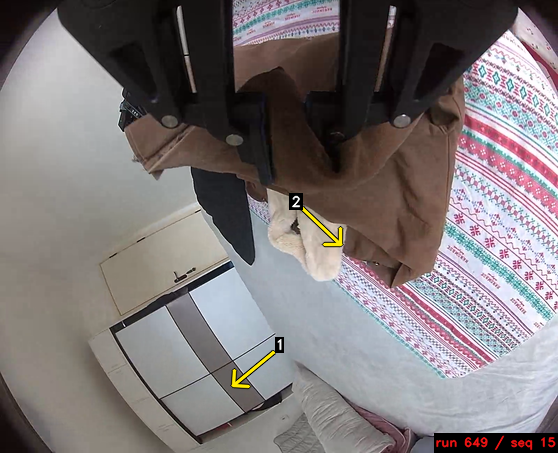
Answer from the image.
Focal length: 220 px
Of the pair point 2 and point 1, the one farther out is point 1.
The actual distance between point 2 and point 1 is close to 92.2 in.
